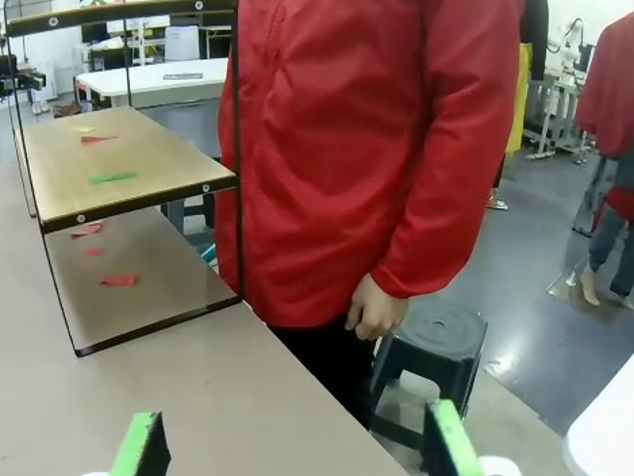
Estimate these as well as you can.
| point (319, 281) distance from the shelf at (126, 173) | 29.5 cm |
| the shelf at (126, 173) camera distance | 49.3 cm |
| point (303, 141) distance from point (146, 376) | 32.9 cm |
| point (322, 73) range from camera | 54.9 cm |
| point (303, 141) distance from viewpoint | 58.8 cm |
